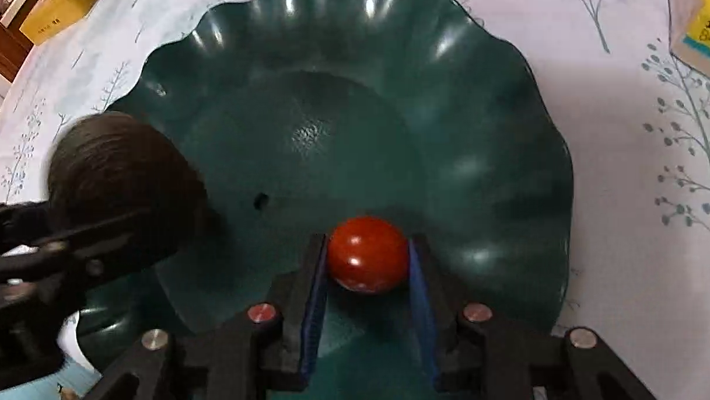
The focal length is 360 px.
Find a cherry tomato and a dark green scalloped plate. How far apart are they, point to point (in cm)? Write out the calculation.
Cherry tomato: pixel (366, 251), depth ≈ 10.7 cm
Dark green scalloped plate: pixel (318, 104), depth ≈ 16.3 cm
Difference in the image plane ≈ 5.7 cm
Depth difference = 16.3 − 10.7 = 5.6 cm
Total distance = √(difference in the image plane² + depth difference²) = √(5.7² + 5.6²) = 8.0 cm
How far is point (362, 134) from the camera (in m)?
0.151
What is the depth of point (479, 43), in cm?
13.9
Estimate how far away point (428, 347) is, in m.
0.075
